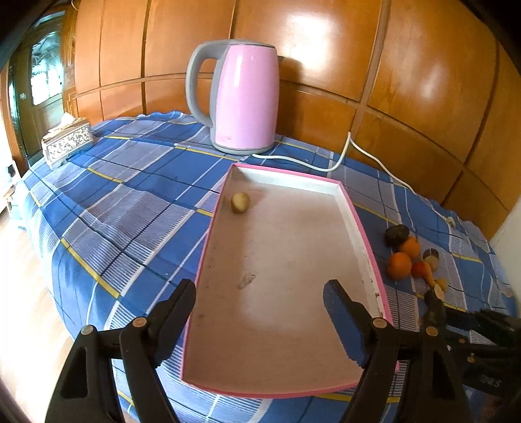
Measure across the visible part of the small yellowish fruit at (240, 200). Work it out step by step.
True size: about 2.7 cm
Edge pixels: (240, 192), (240, 213)
Size in the image = 213 - 192 = 21 px
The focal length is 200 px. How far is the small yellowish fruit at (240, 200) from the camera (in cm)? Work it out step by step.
Distance from the camera = focal length * true size / size in the image = 200 * 2.7 / 21 = 25.7 cm
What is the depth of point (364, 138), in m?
0.45
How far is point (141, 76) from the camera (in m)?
0.50
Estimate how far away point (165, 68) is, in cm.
47.0
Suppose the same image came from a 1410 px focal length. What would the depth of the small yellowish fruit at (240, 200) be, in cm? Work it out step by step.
Distance from the camera = focal length * true size / size in the image = 1410 * 2.7 / 21 = 181.3 cm
